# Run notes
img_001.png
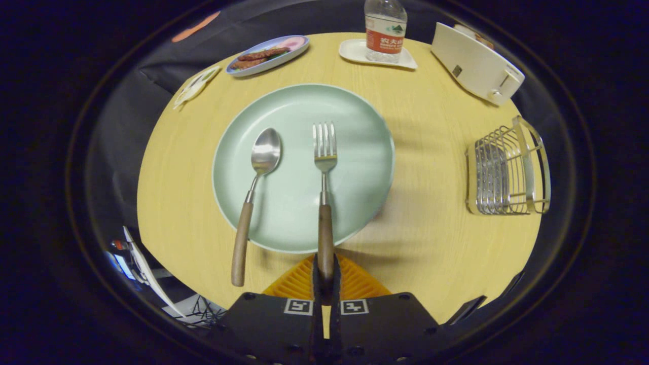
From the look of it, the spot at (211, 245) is 17 cm from the camera.
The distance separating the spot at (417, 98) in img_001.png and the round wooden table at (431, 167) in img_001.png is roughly 12 cm.
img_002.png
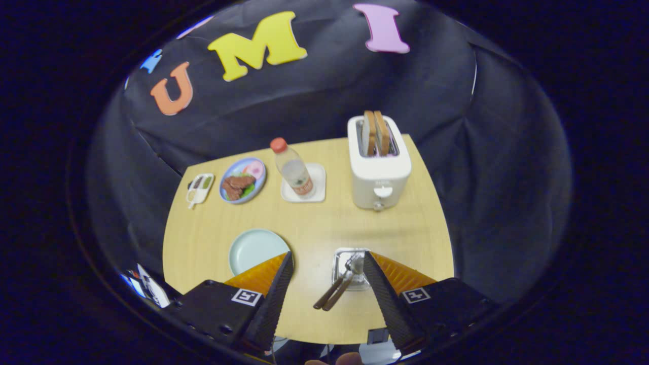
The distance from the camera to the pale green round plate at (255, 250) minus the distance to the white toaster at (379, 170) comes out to 9 cm.
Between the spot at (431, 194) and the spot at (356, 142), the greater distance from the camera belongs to the spot at (431, 194).
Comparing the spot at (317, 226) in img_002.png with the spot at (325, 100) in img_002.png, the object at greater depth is the spot at (325, 100) in img_002.png.
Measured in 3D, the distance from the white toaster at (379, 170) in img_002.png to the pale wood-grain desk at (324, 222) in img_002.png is 22 cm.
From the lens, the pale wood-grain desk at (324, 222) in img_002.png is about 41 cm away.
